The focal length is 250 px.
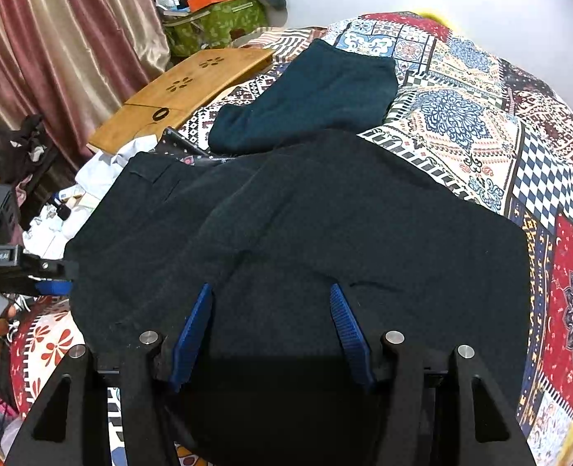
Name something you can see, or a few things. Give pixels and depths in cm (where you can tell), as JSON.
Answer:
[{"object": "wooden lap desk", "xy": [190, 89], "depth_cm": 52.6}, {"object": "patchwork bedspread", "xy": [483, 126]}, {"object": "green bag", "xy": [219, 22], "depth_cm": 97.9}]

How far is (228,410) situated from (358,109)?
28.9 cm

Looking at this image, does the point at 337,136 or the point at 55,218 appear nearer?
the point at 337,136

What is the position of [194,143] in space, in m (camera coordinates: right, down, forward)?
(-0.134, -0.131, 0.342)

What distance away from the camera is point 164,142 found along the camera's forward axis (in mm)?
352

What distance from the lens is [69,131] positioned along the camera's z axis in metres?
0.95

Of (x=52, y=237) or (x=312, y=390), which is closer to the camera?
(x=312, y=390)

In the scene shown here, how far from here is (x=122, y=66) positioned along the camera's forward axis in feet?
3.41

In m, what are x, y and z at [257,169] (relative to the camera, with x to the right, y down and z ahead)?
(-0.023, -0.050, 0.199)

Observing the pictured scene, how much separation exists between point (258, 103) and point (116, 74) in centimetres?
135.5

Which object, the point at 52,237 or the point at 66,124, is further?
the point at 66,124

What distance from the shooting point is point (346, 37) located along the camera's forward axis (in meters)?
0.45

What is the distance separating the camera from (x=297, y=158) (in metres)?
0.18

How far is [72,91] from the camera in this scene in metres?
0.86

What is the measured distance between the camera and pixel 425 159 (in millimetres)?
192

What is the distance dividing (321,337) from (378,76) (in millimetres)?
425

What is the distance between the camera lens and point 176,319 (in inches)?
3.41

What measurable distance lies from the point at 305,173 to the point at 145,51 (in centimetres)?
168.9
